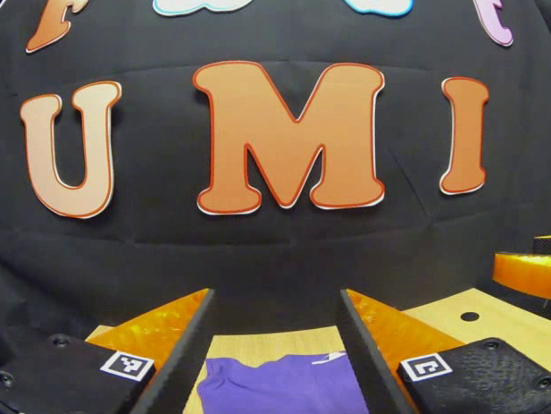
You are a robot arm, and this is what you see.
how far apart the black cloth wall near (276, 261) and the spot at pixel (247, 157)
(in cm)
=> ~26 cm
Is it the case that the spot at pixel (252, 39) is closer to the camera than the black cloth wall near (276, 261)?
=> yep
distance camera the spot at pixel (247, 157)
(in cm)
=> ~53 cm
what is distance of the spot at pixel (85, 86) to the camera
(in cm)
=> ~46 cm
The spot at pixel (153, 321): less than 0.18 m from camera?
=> yep
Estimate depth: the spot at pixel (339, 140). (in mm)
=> ~524 mm
